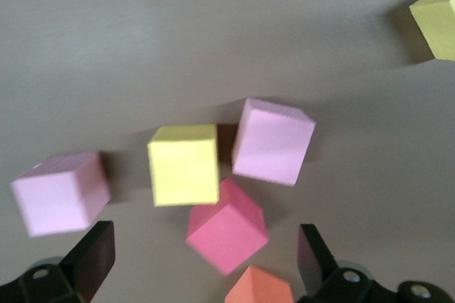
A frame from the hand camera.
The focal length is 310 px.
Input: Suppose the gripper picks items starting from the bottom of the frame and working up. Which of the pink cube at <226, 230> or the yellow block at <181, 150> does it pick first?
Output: the pink cube
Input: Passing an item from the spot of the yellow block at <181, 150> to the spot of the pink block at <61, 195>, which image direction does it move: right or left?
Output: left
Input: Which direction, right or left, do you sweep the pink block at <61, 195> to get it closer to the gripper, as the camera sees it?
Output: right
